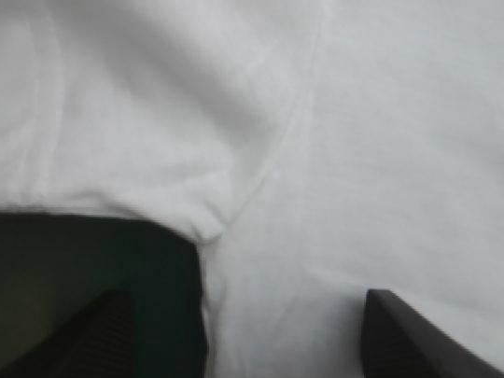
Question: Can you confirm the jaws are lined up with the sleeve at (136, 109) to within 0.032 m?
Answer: no

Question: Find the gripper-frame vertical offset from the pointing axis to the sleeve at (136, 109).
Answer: up by 0.051 m

